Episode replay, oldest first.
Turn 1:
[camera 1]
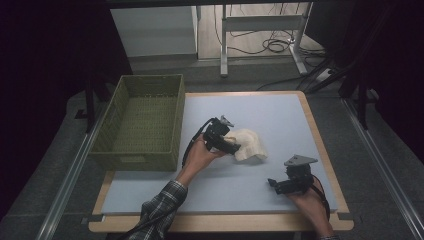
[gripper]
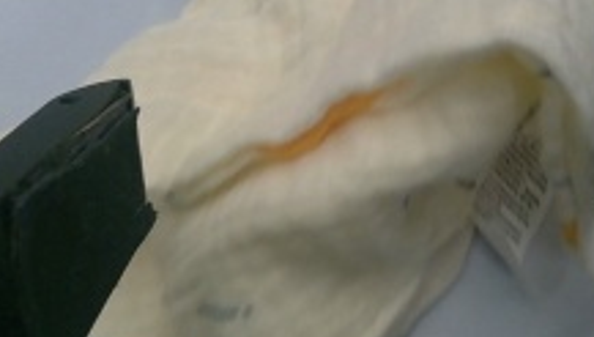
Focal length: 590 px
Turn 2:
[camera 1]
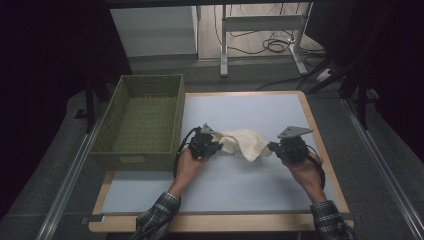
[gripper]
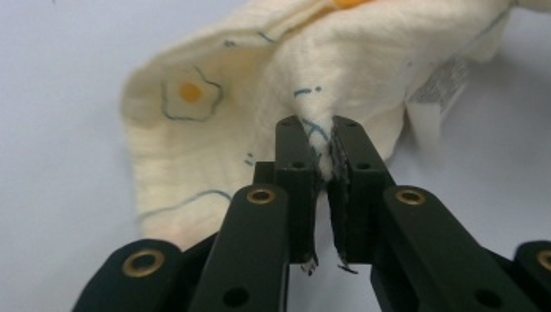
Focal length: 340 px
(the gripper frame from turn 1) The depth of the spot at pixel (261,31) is 14.7 centimeters.
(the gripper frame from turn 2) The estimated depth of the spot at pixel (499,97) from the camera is 16.8 centimeters.
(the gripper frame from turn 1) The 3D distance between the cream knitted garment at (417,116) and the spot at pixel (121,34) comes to 9.6 centimeters.
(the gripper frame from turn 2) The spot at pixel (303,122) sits 10.3 centimeters from the camera.
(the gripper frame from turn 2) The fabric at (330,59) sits 10.5 centimeters from the camera.
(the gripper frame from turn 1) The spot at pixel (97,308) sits 8.8 centimeters from the camera.
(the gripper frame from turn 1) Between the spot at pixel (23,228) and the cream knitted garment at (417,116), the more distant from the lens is the cream knitted garment at (417,116).
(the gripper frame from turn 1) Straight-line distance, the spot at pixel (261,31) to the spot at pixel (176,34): 2.4 centimeters.
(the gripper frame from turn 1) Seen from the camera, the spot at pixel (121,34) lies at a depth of 17.0 centimeters.
